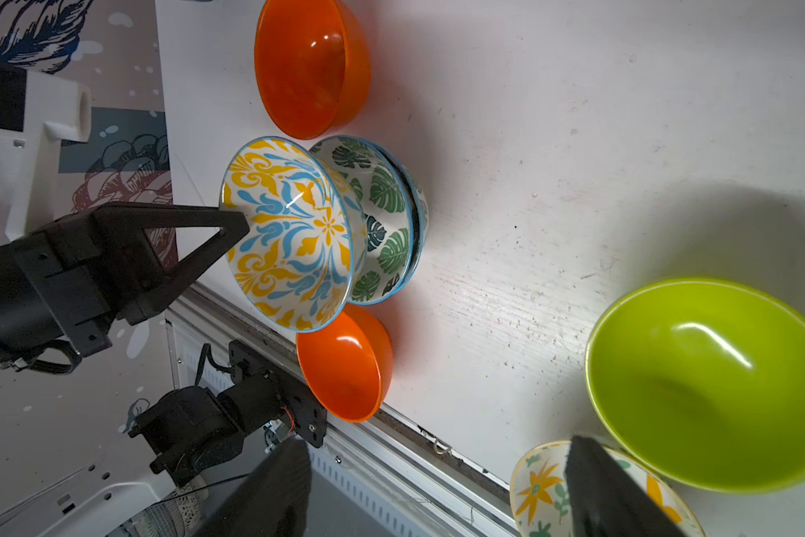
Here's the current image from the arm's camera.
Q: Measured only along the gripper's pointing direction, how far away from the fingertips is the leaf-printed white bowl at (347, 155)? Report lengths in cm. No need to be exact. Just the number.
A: 19
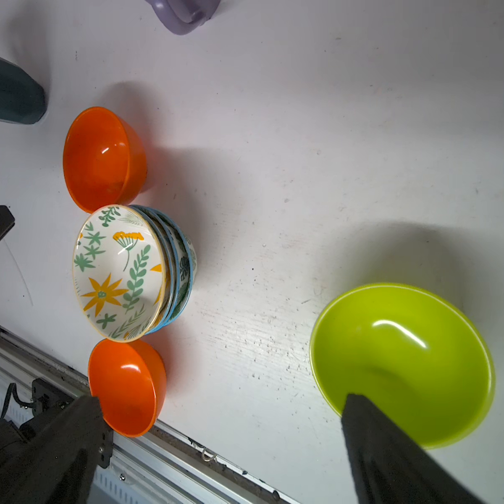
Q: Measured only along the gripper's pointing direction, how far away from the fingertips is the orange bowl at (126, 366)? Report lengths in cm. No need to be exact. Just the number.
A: 20
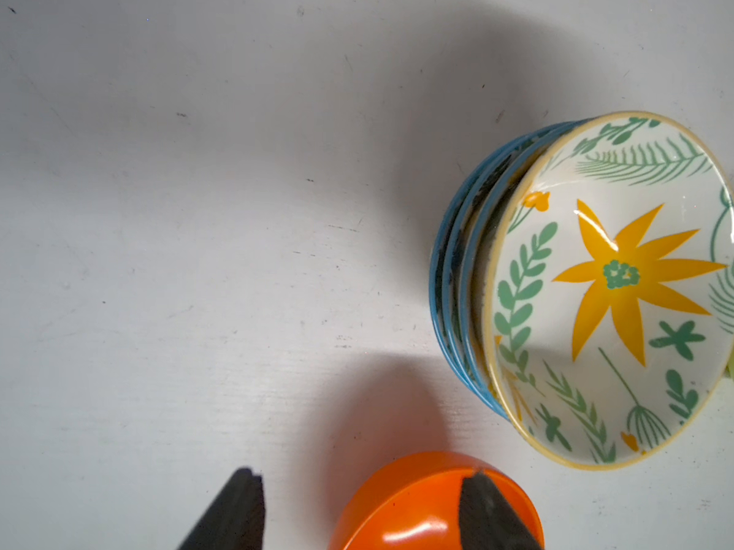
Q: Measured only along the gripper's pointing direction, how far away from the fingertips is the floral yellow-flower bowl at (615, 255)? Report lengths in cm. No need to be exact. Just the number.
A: 11
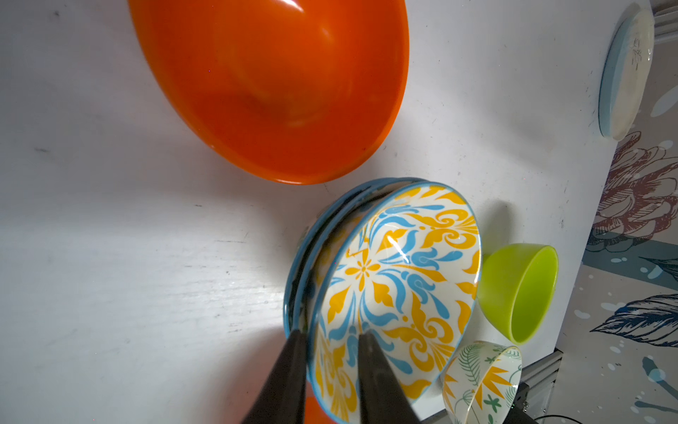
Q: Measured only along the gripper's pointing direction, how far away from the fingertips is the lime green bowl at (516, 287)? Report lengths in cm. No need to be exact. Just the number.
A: 12
